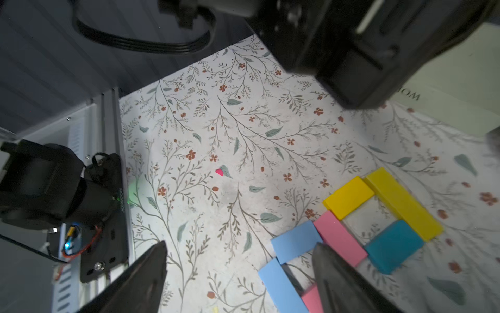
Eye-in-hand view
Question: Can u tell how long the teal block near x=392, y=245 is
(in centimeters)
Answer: Somewhere around 6.3 cm.

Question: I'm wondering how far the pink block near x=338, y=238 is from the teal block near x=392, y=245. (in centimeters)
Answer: Straight line: 5.9 cm.

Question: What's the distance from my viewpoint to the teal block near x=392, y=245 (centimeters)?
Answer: It's 20.8 cm away.

